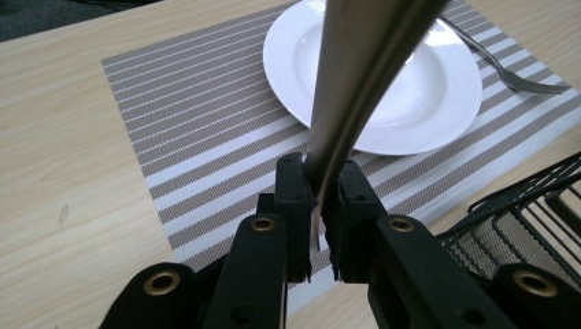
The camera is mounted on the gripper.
**How far from the camera would you say the spot at pixel 60,80 is?
a: 581 millimetres
b: 289 millimetres**
b

**In the actual world, the spot at pixel 60,80 is how far from the spot at pixel 413,66?
a: 168 millimetres
b: 359 millimetres**
b

**Which is further into the scene, the spot at pixel 185,222 or the spot at pixel 245,110?
a: the spot at pixel 245,110
b: the spot at pixel 185,222**
a

